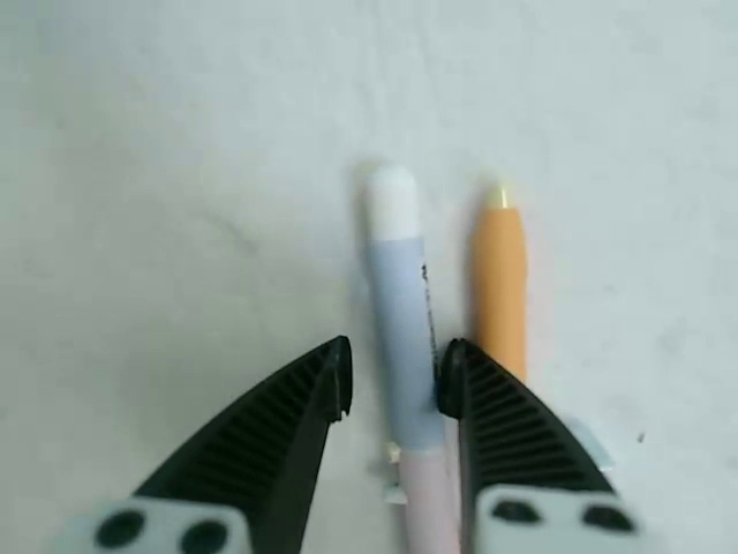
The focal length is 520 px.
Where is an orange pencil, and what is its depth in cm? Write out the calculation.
Position in the image: (498, 247)
Endpoints: (473, 283), (525, 283)
Size in the image = 525 - 473 = 52 px
Physical size ≈ 1.3 cm
Depth = focal length × physical size / size in the image = 520 × 1.3 / 52 = 13.0 cm
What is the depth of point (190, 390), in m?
0.149
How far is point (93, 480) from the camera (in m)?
0.158
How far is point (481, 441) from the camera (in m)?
0.095
